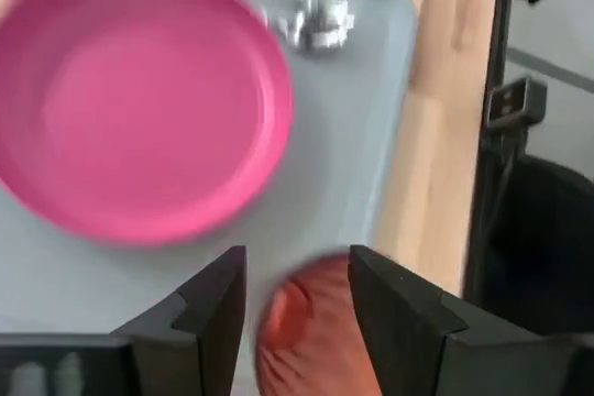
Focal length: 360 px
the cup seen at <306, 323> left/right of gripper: right
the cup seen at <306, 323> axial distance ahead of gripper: 14.0 centimeters
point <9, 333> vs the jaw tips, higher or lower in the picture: lower
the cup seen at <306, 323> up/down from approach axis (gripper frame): down: 13.6 centimeters
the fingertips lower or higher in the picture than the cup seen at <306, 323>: higher
